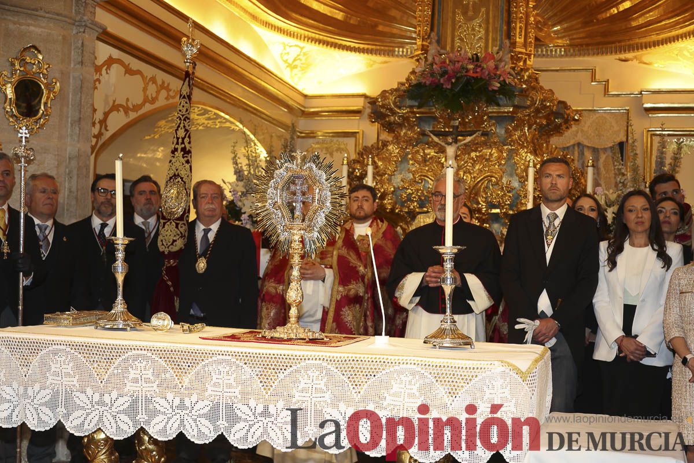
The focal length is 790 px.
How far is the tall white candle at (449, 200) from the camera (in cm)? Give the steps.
Opposite edges: (450, 163), (447, 247)
Physical size ≈ 33.9 cm
Apparent size = √((450 - 447)² + (247 - 163)²) = 84 px
Distance from the camera = focal length × physical size / apparent size = 790 × 33.9 / 84 = 318.8 cm
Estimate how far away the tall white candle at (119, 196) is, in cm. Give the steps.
Opposite edges: (119, 154), (120, 238)
Physical size ≈ 38.1 cm
Apparent size = √((120 - 119)² + (238 - 154)²) = 84 px
Distance from the camera = focal length × physical size / apparent size = 790 × 38.1 / 84 = 358.3 cm
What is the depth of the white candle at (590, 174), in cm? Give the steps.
Opposite edges: (590, 158), (589, 194)
Physical size ≈ 27.5 cm
Apparent size = √((590 - 589)² + (194 - 158)²) = 36 px
Distance from the camera = focal length × physical size / apparent size = 790 × 27.5 / 36 = 603.5 cm
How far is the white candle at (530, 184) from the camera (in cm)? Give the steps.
Opposite edges: (531, 159), (529, 208)
Physical size ≈ 35.3 cm
Apparent size = √((531 - 529)² + (208 - 159)²) = 49 px
Distance from the camera = focal length × physical size / apparent size = 790 × 35.3 / 49 = 569.1 cm
